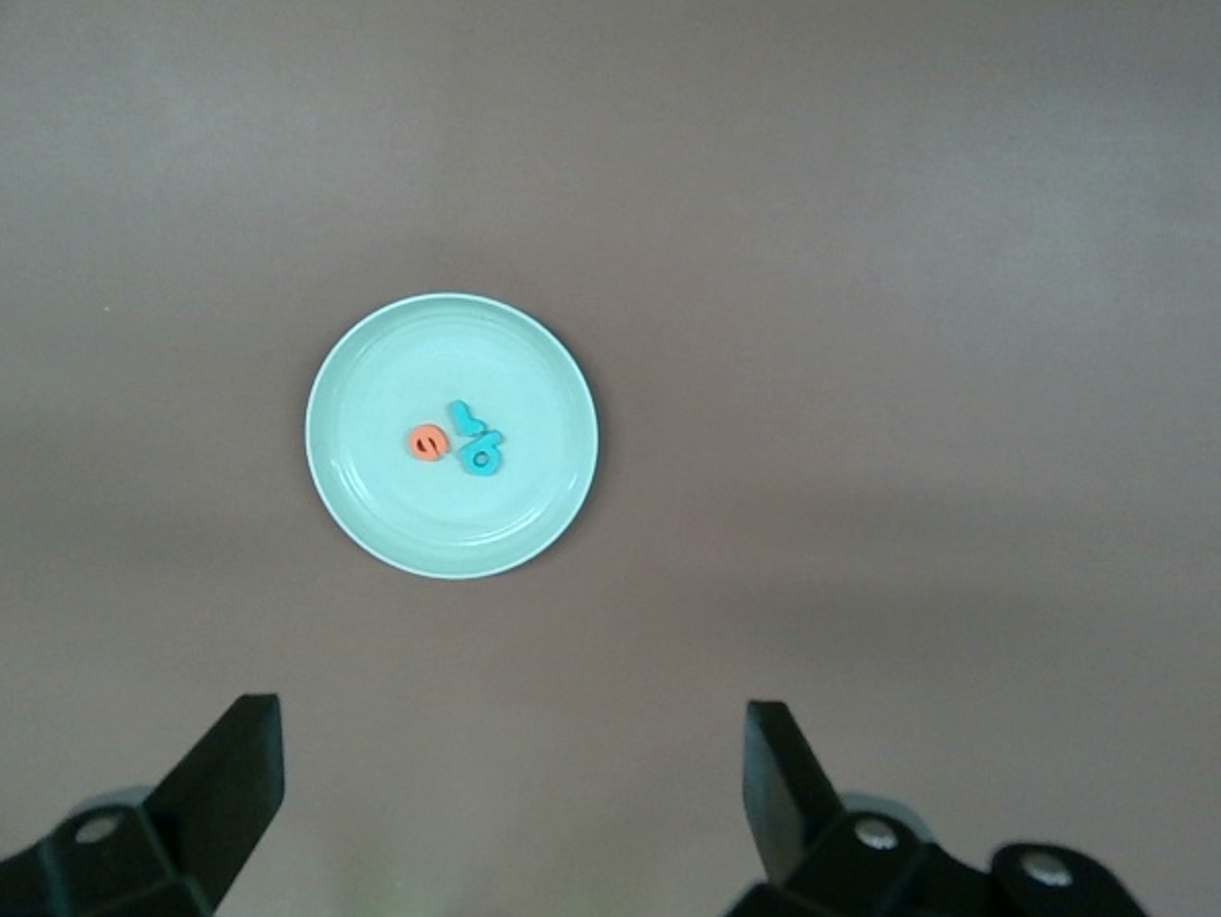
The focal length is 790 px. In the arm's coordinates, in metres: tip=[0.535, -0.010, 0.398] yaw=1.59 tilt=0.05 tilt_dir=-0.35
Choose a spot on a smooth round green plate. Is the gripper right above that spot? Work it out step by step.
Smooth round green plate: pixel (425, 354)
Going straight down, the gripper lands at: (561, 425)
Gap right in the picture: about -0.093 m
Gap up in the picture: about 0.050 m
Picture right, in the arm's axes = (cos(yaw), sin(yaw)) = (cos(1.59), sin(1.59)) = (-0.019, 1.000)
Picture up, in the arm's axes = (-sin(yaw), cos(yaw)) = (-1.000, -0.019)
Move = gap right * picture right + gap up * picture up = -0.093 * (-0.019, 1.000) + 0.050 * (-1.000, -0.019) = (-0.048, -0.094) m
New position = tip + move = (0.535, -0.010) + (-0.048, -0.094) = (0.487, -0.104) m
Distance to move = sqrt((-0.048)^2 + (-0.094)^2) = 0.106 m
Lined up (within 0.02 m)? 0.106 >= 0.02, so no
